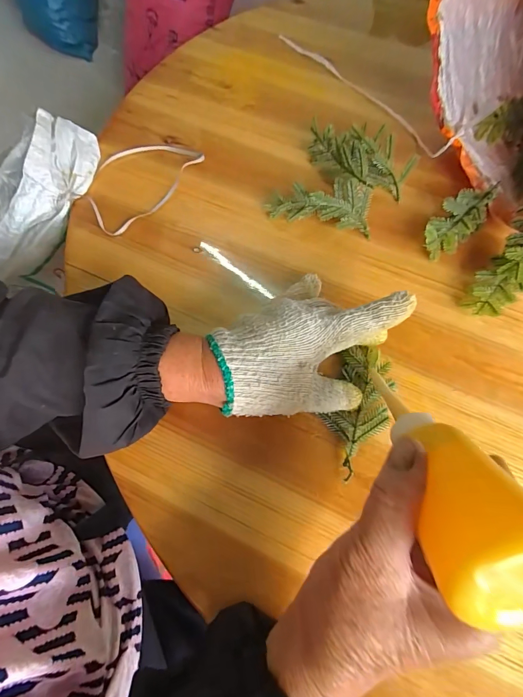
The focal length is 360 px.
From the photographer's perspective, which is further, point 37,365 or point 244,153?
point 244,153

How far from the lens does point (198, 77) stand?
0.541 metres

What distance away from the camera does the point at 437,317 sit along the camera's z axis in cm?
36.8

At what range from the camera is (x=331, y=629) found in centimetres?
17.1

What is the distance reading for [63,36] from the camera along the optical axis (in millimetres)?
1984

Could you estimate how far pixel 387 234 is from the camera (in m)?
0.418

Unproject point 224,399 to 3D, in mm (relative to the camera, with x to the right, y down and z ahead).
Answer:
(-27, 38, 268)

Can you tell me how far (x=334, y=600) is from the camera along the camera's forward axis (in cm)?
17.2

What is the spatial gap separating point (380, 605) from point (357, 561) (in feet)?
0.064

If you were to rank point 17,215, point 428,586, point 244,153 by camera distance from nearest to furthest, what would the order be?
point 428,586 → point 17,215 → point 244,153

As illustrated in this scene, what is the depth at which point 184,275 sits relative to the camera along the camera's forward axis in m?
0.381

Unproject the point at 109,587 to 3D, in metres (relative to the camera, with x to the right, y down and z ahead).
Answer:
(-0.141, 0.221, 0.335)

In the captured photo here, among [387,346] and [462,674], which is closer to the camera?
[462,674]

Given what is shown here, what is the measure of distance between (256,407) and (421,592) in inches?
5.76

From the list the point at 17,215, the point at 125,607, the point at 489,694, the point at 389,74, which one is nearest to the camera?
the point at 489,694

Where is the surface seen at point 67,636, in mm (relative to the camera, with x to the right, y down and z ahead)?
(-147, 217, 273)

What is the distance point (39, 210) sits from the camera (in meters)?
0.403

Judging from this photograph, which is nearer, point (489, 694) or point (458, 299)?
point (489, 694)

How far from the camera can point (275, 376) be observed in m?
0.265

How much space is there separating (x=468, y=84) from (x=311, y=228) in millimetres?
263

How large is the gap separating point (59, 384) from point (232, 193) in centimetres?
29.4

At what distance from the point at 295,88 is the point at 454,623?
628 mm

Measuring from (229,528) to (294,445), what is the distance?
8.2 centimetres
